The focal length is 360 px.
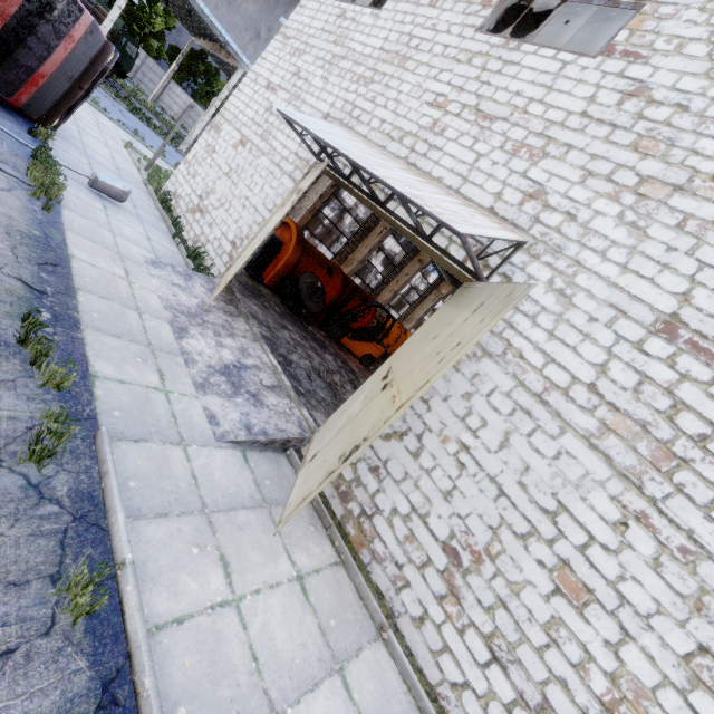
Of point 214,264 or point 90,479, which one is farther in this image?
point 214,264

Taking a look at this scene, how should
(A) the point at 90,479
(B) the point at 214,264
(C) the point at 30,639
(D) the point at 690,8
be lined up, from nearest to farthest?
(C) the point at 30,639
(A) the point at 90,479
(D) the point at 690,8
(B) the point at 214,264

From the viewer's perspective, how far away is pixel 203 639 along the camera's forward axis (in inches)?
123

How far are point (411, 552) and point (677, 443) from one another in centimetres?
366

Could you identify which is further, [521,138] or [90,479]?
[521,138]

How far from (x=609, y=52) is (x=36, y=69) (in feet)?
39.8

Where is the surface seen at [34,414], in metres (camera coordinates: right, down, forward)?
(-3.19, 0.57, 3.53)

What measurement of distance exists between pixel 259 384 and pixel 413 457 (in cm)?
328

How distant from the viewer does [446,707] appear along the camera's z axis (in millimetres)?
4539

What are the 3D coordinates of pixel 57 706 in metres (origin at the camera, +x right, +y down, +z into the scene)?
(-1.84, 2.15, 2.20)

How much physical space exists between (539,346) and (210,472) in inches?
192

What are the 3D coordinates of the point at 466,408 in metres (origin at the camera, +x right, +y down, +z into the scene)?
(1.68, 0.79, 5.45)

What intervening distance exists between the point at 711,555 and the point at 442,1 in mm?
11478

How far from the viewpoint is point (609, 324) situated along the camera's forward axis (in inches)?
189

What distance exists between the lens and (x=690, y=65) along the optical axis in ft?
17.1

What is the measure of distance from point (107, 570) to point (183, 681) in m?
1.06

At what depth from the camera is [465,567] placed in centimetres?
487

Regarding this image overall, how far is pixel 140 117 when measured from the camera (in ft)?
80.3

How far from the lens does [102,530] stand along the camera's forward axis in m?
3.19

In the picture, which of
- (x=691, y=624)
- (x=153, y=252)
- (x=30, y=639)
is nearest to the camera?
(x=30, y=639)

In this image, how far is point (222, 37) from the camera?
24719mm

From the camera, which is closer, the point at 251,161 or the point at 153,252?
the point at 153,252

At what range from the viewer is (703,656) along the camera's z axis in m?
3.59
